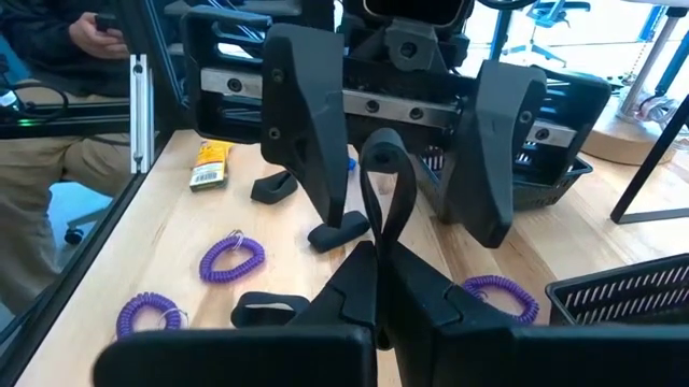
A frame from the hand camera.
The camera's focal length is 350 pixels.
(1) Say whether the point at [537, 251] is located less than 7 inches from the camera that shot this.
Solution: No.
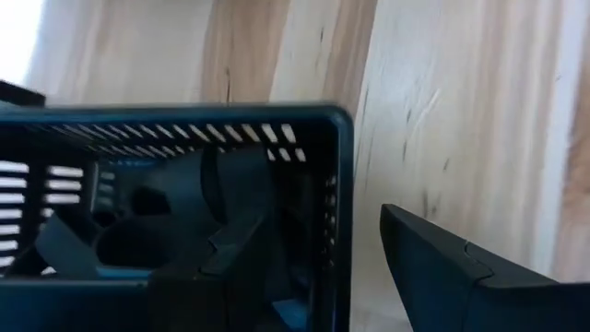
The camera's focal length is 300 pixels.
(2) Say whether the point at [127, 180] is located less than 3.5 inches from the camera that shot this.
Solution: No.
